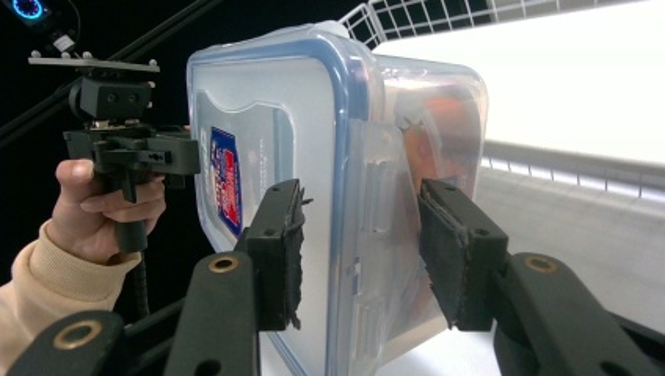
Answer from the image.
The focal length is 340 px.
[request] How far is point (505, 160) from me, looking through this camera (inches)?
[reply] Roughly 17 in.
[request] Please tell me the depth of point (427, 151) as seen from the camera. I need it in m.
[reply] Roughly 0.10 m.
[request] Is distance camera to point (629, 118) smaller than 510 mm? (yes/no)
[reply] Yes.
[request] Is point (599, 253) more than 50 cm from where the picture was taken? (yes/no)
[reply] No.
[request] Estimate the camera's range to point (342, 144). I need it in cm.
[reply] Roughly 8 cm.
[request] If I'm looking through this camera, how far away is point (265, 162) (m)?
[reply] Roughly 0.16 m.
